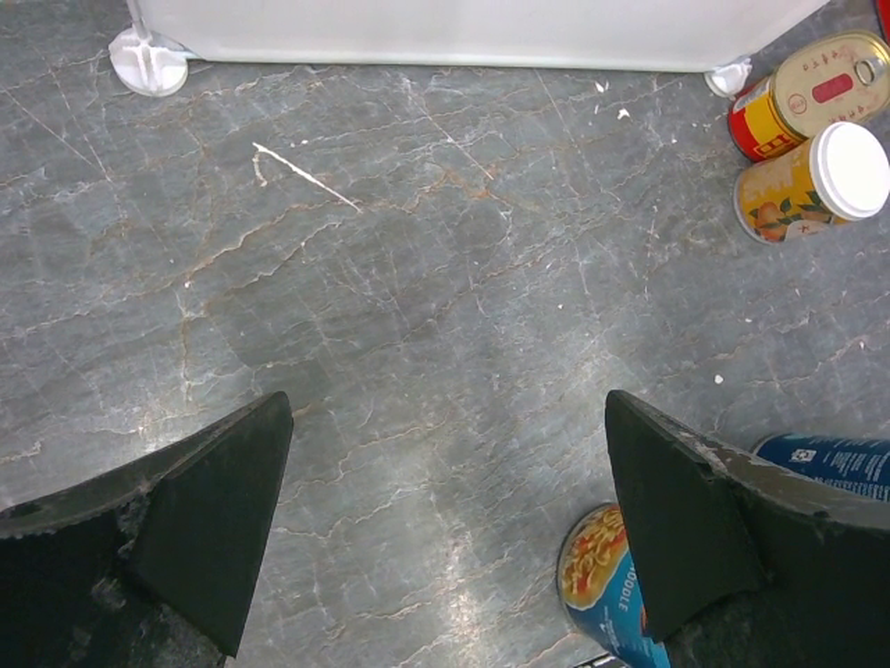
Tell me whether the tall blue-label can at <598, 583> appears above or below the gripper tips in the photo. Below.
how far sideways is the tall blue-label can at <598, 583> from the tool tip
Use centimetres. Right by 8.0 centimeters.
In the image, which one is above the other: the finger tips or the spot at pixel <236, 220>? The spot at pixel <236, 220>.
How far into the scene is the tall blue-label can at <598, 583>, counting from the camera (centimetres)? ~28.8 centimeters.
